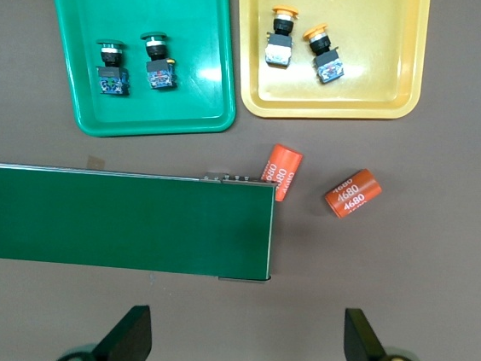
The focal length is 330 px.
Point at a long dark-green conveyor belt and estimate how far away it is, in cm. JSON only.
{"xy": [135, 220], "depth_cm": 49.7}
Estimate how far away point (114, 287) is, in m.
0.60
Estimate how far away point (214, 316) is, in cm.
61.2
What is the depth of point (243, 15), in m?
0.47
